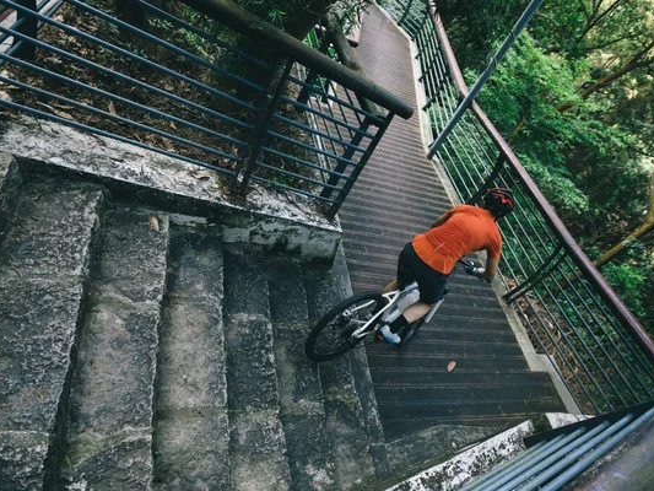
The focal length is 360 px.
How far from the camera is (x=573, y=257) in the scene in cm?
358

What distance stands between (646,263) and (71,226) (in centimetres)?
1071

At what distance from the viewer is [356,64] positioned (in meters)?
2.97

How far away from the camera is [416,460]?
9.14 feet

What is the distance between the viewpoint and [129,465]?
166 cm

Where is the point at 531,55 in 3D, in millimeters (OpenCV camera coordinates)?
(4130, -3813, 7011)

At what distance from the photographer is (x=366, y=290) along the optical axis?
387cm

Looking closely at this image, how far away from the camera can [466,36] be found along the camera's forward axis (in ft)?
12.4

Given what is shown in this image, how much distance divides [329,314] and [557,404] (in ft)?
10.6

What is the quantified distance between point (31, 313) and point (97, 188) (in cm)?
88

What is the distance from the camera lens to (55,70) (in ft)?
9.45

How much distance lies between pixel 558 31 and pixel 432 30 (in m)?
5.40

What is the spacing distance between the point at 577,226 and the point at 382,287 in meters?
11.7

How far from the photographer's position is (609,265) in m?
8.22

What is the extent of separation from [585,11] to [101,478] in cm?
1379

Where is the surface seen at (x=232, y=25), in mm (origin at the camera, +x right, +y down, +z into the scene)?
(-549, -1286, 2107)

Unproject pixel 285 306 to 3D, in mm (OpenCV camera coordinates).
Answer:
(-350, 516, 3036)

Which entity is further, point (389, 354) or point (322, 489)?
point (389, 354)

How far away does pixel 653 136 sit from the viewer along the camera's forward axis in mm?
10923

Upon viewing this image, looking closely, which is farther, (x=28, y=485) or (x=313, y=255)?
(x=313, y=255)

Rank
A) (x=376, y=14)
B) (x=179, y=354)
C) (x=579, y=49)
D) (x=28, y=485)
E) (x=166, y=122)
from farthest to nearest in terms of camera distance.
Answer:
1. (x=376, y=14)
2. (x=579, y=49)
3. (x=166, y=122)
4. (x=179, y=354)
5. (x=28, y=485)

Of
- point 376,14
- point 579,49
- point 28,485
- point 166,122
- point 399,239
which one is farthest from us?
point 376,14

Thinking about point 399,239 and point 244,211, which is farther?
point 399,239
